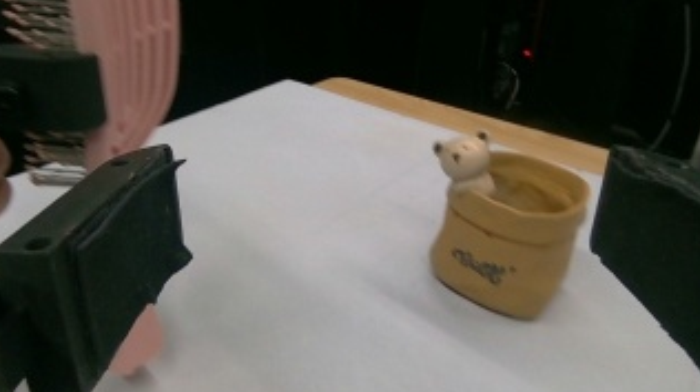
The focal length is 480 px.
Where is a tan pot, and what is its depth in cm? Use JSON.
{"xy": [510, 244], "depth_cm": 26.3}
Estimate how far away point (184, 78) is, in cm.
135.2
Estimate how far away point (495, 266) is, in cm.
27.3
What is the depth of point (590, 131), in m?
1.70
